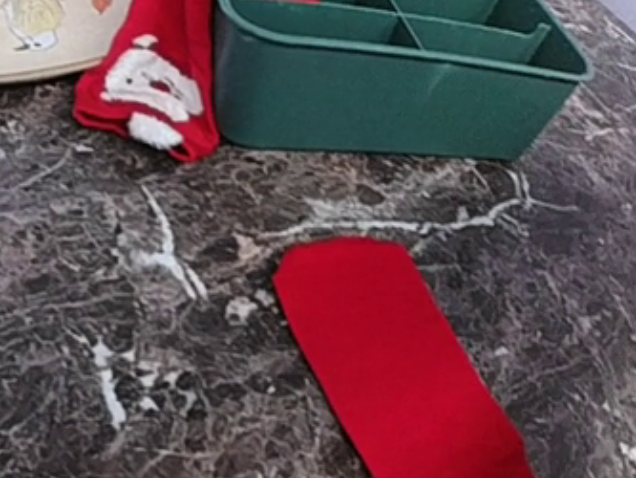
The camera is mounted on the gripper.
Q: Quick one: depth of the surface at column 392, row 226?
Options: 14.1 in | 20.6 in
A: 14.1 in
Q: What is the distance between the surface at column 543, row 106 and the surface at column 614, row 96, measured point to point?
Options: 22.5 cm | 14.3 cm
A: 22.5 cm
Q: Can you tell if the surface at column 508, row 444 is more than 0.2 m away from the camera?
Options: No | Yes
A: Yes
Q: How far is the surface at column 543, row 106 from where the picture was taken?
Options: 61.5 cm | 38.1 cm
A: 38.1 cm
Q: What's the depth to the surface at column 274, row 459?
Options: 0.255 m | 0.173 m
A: 0.255 m
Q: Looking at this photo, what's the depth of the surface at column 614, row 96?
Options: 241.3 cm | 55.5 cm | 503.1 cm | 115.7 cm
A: 55.5 cm
